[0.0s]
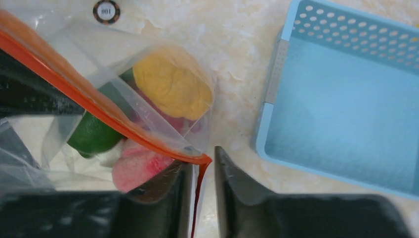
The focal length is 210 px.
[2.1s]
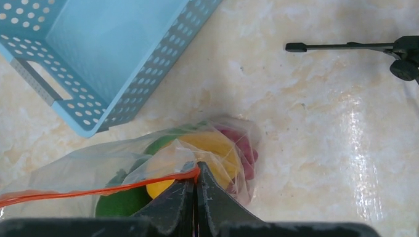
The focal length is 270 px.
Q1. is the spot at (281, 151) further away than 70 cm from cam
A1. No

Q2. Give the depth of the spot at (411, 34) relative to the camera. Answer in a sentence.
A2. It's roughly 27.9 cm from the lens.

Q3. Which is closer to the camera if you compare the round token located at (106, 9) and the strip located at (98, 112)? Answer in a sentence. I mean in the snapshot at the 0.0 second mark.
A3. The strip is the nearer one.

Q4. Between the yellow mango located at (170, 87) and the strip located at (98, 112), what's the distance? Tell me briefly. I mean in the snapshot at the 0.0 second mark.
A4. About 11.9 cm apart.

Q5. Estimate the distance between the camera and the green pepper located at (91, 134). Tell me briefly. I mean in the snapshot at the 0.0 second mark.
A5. Somewhere near 19.4 cm.

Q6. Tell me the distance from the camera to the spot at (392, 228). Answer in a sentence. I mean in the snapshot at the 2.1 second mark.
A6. The spot at (392, 228) sits about 28.9 cm away.

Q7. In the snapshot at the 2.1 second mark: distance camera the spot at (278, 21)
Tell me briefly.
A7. 31.3 cm, roughly.

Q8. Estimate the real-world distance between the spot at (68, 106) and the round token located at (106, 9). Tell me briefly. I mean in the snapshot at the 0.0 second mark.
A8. Close to 27.9 cm.

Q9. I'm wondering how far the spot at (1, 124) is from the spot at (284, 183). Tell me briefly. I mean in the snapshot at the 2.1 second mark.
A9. Straight line: 46.4 cm.

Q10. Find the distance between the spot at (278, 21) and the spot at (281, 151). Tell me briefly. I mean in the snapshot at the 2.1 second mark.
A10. approx 15.1 cm

